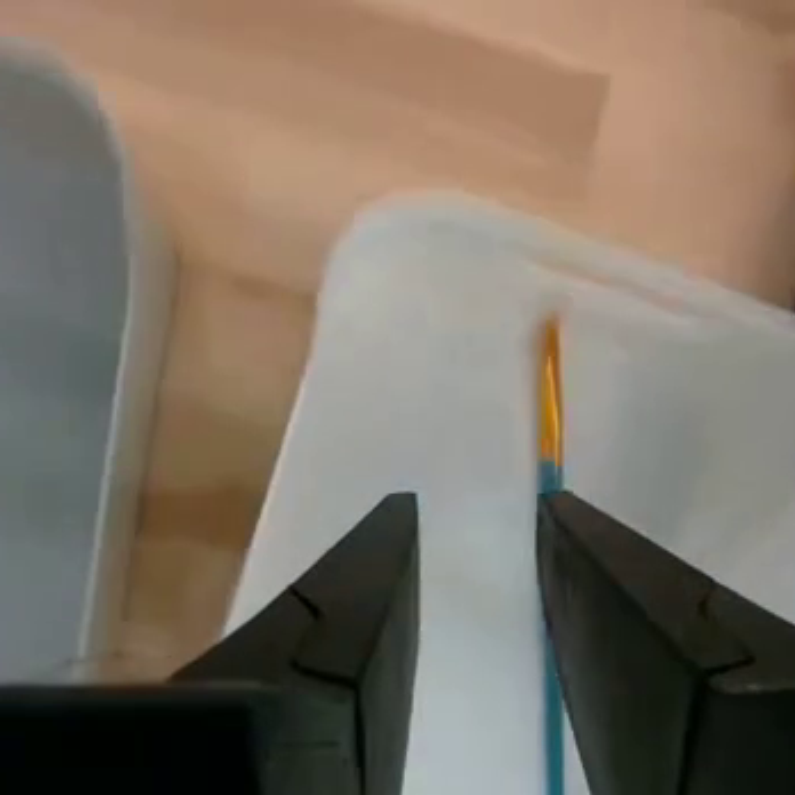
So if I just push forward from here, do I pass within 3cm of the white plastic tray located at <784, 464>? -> No.
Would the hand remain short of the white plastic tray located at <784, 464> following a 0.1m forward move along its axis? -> No.
